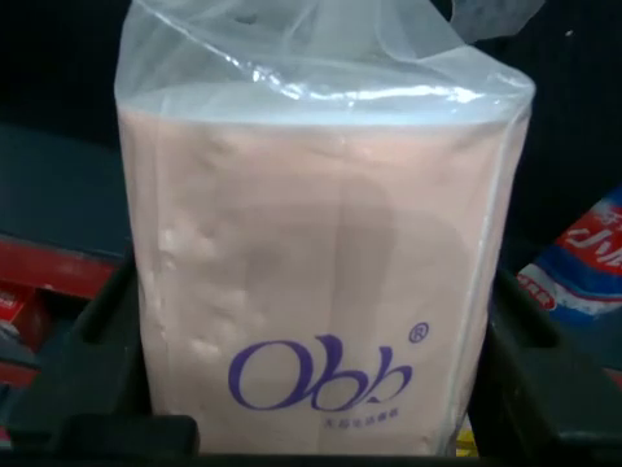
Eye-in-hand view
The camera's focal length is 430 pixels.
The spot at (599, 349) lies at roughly 17.3 inches from the camera.
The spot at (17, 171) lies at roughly 15.8 inches from the camera.
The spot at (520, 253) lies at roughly 19.6 inches from the camera.
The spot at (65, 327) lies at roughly 27.9 inches from the camera.
